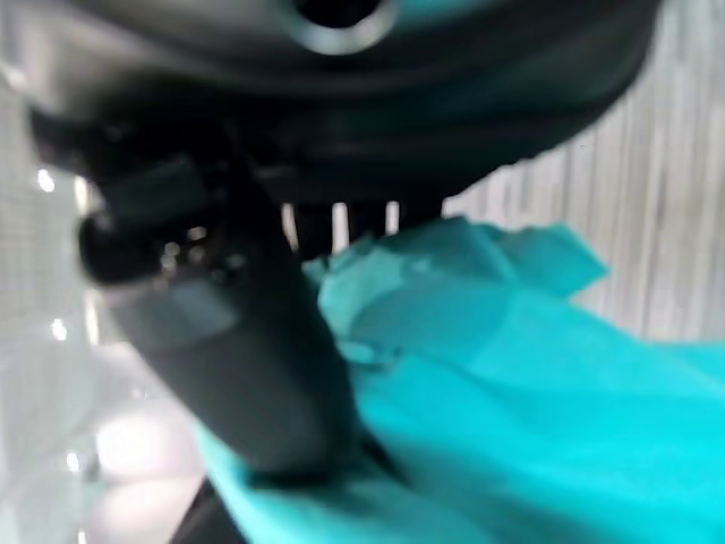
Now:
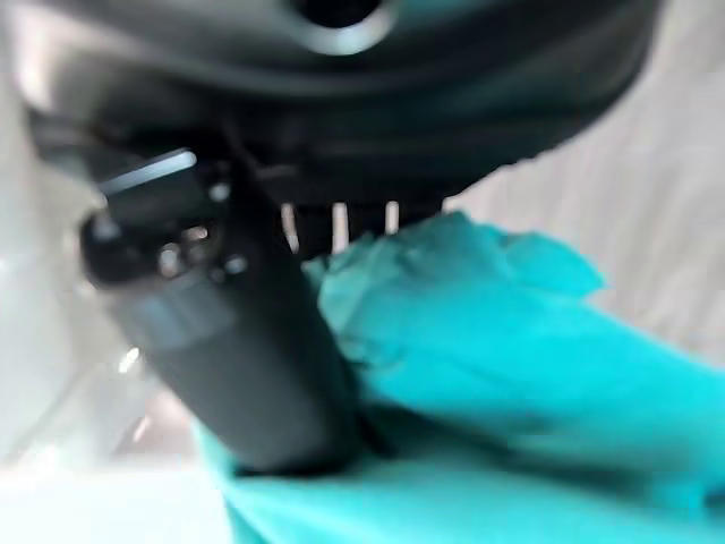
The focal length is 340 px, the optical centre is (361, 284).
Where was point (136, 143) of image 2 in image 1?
on the gripper
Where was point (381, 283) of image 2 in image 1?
moved
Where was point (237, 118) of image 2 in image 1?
on the gripper
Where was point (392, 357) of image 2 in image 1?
moved
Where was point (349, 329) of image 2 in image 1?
moved
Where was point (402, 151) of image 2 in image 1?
on the gripper
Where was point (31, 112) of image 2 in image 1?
on the gripper
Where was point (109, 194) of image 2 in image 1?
on the gripper
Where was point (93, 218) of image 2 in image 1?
on the gripper
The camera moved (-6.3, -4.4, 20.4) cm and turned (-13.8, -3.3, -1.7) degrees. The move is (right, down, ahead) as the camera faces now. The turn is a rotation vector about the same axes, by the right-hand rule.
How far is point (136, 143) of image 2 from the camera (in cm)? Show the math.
In image 1: it moves with the camera, so can't triangulate
Estimated depth ≈ 5.7 cm
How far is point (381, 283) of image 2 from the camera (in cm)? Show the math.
In image 1: it moved, so can't triangulate
Estimated depth ≈ 9.8 cm
